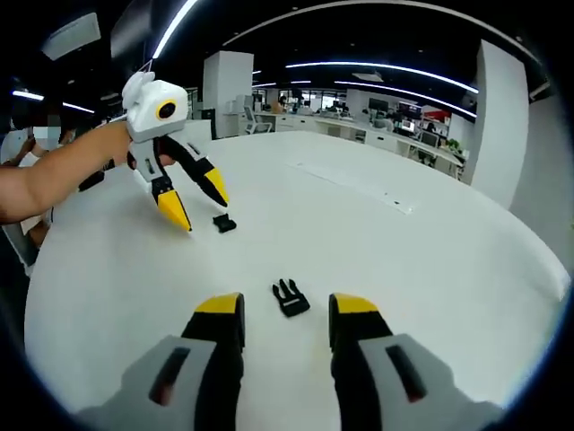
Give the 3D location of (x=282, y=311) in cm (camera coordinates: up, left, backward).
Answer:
(-7.1, 0.2, -12.3)

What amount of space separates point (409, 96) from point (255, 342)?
5.590 m

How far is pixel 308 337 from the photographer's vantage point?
105 mm

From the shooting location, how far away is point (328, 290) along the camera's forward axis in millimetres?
140

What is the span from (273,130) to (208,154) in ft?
9.637

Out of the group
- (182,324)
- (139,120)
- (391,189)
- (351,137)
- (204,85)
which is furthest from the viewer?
(204,85)

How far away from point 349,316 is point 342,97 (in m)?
5.603

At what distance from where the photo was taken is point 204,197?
0.266 meters

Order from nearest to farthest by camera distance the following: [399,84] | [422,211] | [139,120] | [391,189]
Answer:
[139,120] → [422,211] → [391,189] → [399,84]

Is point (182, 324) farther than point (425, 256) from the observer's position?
No

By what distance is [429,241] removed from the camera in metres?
0.195

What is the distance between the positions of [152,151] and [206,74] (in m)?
5.479

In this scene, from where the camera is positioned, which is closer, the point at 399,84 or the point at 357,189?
the point at 357,189

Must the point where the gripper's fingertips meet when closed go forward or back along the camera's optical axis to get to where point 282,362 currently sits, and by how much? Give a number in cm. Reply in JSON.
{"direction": "back", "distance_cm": 3.9}

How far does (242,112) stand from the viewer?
11.091 feet

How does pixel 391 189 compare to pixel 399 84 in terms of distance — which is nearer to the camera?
pixel 391 189

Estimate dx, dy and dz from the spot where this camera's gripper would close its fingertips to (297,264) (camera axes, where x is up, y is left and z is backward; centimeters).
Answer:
(0.9, 0.1, -3.6)

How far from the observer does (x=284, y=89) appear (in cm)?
466.0

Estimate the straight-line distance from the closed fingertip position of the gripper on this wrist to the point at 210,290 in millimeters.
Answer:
72

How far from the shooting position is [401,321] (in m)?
0.108

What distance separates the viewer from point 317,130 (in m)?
2.451

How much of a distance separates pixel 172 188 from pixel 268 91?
19.241 ft

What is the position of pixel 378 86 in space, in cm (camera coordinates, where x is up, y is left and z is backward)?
(341.0, -248.5, -377.7)

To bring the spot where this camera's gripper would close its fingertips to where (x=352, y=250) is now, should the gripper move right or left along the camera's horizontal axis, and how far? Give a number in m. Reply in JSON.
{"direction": "right", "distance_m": 0.056}

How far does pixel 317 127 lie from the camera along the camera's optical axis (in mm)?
2443

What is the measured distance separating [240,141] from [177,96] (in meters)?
0.520

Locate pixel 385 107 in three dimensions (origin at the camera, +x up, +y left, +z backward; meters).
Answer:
(2.417, -2.270, -3.367)
